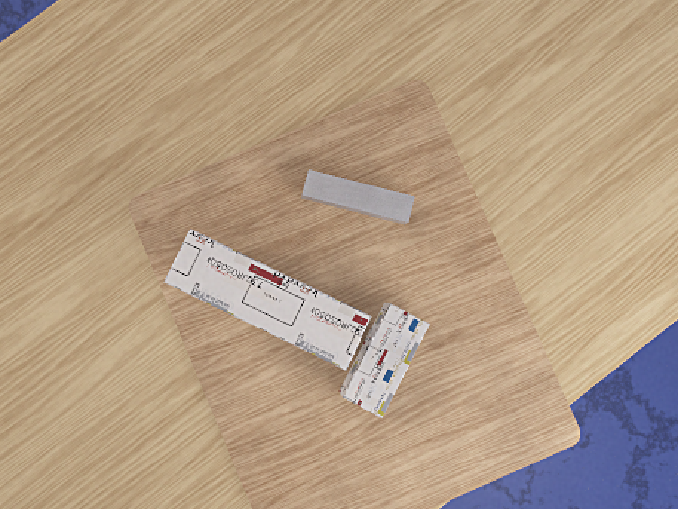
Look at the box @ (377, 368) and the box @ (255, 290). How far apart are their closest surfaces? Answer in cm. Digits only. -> 3.3
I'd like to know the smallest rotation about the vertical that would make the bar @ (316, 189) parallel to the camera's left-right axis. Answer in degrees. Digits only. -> 14
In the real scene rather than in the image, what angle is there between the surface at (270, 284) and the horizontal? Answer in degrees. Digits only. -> 0
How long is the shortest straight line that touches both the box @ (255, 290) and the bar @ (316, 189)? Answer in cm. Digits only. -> 8.1
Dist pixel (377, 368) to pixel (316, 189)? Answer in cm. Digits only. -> 18.1
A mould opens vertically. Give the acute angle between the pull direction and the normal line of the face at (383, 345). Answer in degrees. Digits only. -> 0
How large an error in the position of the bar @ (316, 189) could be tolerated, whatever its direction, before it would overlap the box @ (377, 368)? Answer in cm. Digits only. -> 8.1
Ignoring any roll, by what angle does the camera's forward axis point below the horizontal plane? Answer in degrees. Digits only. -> 84
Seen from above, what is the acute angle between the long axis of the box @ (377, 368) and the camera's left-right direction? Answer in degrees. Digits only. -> 63
